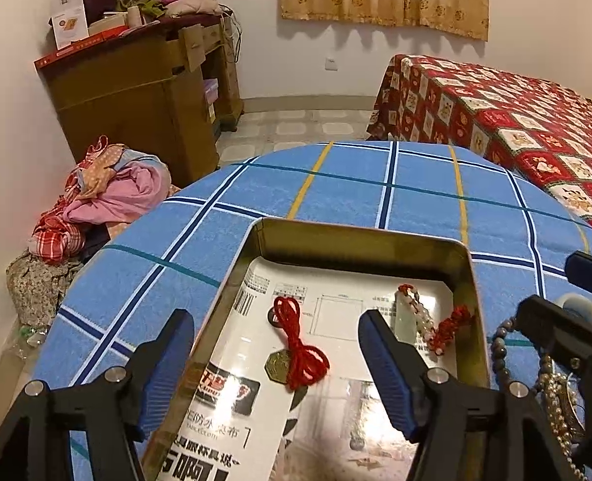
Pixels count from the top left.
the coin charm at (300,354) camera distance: 17.1 centimeters
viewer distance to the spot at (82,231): 85.2 centimeters
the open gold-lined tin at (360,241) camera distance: 20.1 centimeters
